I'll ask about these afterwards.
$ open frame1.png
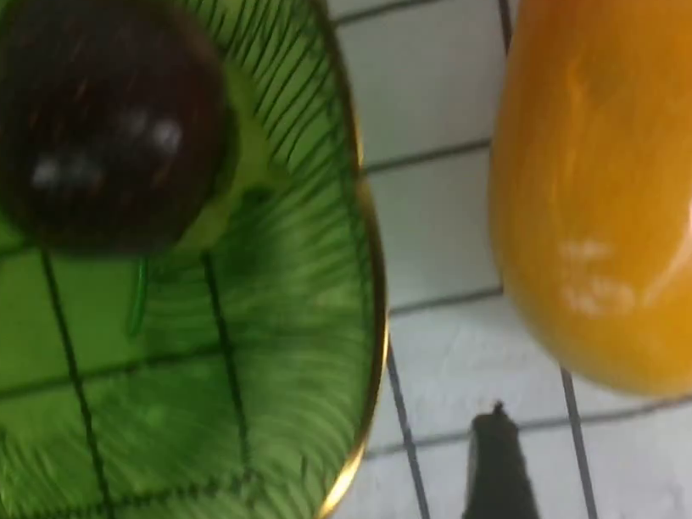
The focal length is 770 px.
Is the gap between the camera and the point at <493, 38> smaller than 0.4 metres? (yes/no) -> Yes.
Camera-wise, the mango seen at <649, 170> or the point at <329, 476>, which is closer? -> the mango seen at <649, 170>
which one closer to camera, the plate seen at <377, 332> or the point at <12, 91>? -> The point at <12, 91>.
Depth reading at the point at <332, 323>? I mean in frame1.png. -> Roughly 0.215 metres from the viewpoint.
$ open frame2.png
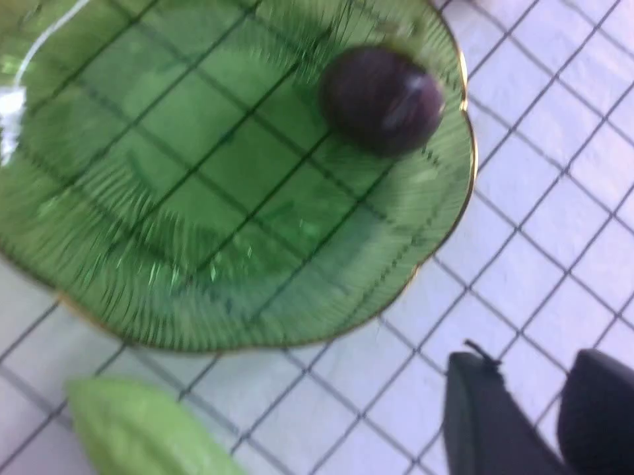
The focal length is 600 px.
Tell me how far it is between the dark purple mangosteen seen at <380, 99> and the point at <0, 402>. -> About 0.240 metres apart.
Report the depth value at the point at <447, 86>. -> I'd estimate 0.309 metres.
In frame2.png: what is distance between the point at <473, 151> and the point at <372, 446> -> 0.162 metres
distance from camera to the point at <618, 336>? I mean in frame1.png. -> Estimated at 0.179 metres.
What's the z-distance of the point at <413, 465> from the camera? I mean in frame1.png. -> About 0.237 metres.
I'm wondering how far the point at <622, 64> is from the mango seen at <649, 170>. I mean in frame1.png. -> It's about 0.024 metres.
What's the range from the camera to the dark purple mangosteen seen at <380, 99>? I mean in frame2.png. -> Looks like 0.303 metres.
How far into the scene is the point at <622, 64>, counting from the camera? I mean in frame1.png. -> Around 0.168 metres.
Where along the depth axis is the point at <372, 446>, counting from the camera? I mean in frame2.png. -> Estimated at 0.317 metres.
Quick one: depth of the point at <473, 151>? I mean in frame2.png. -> Looks like 0.305 metres.
